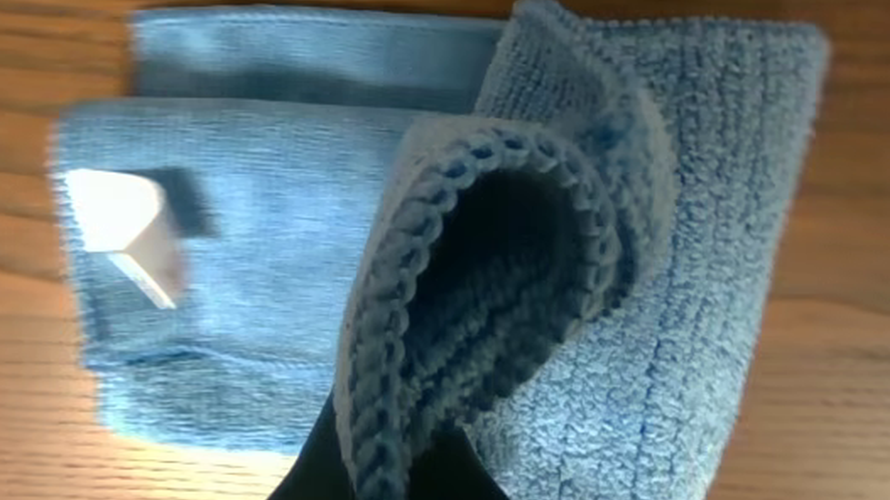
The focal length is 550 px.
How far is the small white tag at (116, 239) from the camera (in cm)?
13.4
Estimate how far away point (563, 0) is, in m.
0.139
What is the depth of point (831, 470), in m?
0.167
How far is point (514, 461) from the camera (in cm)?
12.6
